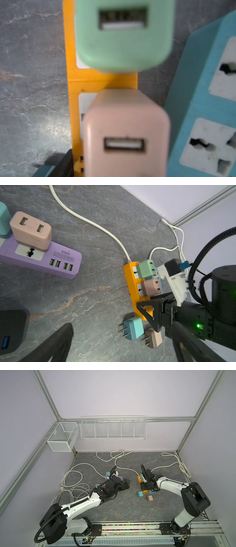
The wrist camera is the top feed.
Straight-line range from the fingertips to the orange power strip at column 104, row 81: 6 centimetres.
